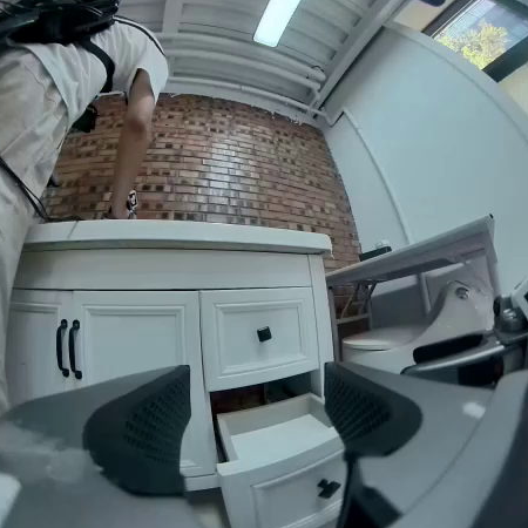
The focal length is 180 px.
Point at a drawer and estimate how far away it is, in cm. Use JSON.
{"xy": [241, 357], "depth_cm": 37.0}
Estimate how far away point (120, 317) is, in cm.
31.4
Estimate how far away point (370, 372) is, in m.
0.065
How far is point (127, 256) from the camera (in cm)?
34.6
